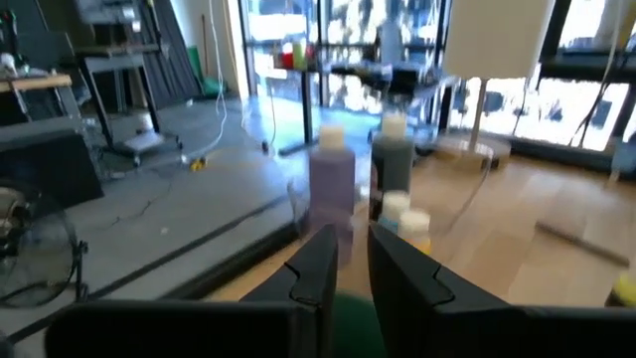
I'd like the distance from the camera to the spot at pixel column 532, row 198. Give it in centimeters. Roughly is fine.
52

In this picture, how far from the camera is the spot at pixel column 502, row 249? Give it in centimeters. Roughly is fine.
41

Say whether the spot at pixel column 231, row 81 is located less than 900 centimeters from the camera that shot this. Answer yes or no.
yes

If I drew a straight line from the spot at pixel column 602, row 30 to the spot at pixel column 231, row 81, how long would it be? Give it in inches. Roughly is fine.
180

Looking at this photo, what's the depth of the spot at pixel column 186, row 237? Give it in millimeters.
1864

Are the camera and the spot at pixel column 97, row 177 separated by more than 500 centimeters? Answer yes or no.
no

